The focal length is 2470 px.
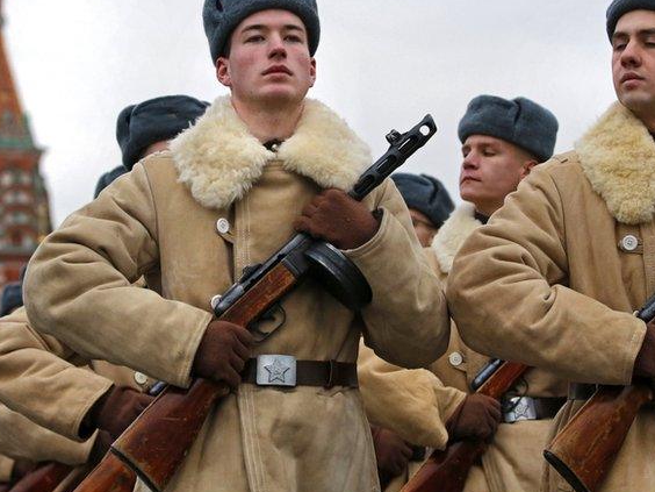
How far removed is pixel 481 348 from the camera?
24.9ft

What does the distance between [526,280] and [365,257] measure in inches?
20.6

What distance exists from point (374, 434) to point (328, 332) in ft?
6.93

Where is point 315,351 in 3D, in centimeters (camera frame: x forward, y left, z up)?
(737, 4, -31)

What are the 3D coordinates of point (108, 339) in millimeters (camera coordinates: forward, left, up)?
(7313, 648, -275)

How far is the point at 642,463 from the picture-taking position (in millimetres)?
7395

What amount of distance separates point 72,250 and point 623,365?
167 centimetres

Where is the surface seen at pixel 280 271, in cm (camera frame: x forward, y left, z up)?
(726, 14, -7)

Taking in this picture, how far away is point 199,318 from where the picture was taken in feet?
23.6

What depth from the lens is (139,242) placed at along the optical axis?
24.7 feet

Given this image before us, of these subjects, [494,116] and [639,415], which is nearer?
[639,415]

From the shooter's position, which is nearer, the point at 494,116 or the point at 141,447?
the point at 141,447

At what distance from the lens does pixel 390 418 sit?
893 cm

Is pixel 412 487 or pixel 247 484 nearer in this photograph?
pixel 247 484

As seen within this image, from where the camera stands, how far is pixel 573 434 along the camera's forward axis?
7331 millimetres

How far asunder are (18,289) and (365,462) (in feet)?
19.0

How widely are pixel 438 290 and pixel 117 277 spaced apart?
975 millimetres

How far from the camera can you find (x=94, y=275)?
7.35m

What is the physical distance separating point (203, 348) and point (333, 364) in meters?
0.44

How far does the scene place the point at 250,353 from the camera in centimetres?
725

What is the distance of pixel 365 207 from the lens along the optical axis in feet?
24.2
